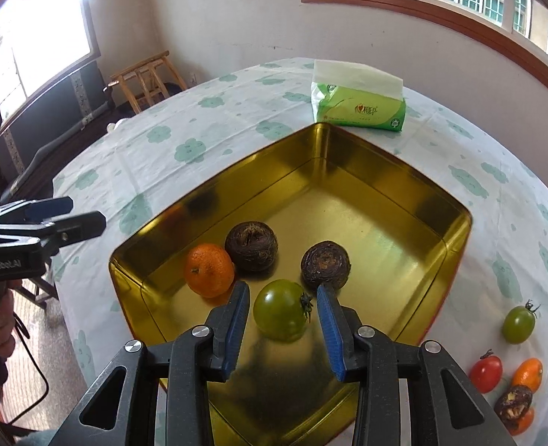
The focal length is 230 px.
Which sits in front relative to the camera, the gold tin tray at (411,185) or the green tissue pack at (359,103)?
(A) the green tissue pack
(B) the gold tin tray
B
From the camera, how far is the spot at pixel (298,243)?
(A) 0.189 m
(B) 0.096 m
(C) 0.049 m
A
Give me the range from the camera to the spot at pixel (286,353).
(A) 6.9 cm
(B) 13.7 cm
B
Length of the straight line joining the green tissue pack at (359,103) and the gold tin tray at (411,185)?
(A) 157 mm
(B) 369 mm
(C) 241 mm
A
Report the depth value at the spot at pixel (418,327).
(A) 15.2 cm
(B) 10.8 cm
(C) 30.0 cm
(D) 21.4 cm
B
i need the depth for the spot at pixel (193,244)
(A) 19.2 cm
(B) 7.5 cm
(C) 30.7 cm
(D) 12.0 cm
A
